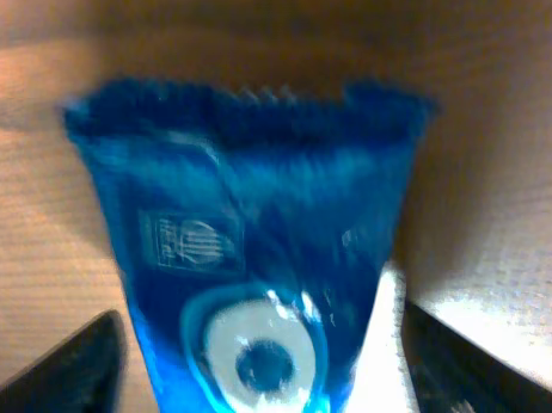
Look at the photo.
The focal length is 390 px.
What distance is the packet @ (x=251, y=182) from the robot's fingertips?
About 5.1 centimeters from the packet @ (x=251, y=182).
